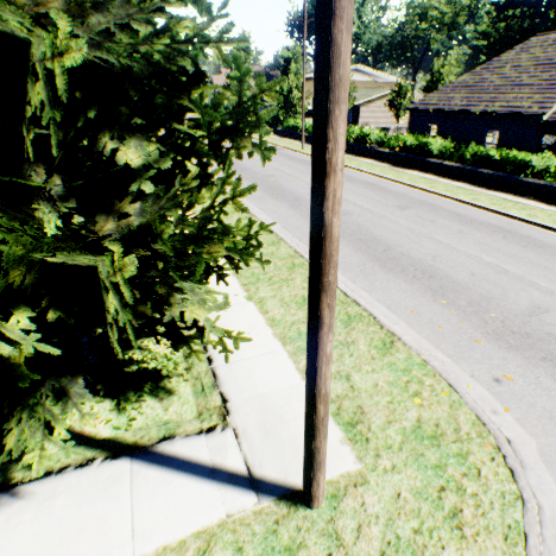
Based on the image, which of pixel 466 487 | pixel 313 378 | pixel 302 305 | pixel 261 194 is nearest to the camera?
pixel 313 378

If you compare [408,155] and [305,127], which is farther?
[305,127]

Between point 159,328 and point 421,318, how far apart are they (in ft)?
15.9

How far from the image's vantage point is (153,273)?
145 inches

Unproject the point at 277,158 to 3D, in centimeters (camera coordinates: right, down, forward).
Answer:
(5, -845, 2680)

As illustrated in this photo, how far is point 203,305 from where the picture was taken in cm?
427

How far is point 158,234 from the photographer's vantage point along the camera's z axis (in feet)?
9.87

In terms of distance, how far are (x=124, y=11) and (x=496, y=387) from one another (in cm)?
619

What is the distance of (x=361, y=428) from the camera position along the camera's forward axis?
4.68m

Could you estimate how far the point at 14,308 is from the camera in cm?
304

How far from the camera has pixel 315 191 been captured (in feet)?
8.17

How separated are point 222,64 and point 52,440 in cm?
338

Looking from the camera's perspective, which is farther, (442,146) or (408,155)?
(408,155)

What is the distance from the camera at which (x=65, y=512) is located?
12.8ft

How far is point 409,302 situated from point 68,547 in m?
6.52

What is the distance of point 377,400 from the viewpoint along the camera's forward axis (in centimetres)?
509

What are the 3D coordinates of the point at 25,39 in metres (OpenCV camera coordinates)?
(-1.69, -1.61, 2.71)

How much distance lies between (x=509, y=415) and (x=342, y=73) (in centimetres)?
489

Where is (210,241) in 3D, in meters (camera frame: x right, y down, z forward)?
(-0.59, -0.33, 3.47)

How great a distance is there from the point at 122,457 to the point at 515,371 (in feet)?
18.4

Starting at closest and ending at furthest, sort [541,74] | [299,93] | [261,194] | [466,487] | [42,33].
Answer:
[42,33] → [466,487] → [261,194] → [541,74] → [299,93]

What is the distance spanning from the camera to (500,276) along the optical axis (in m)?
8.85

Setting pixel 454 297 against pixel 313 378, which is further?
pixel 454 297
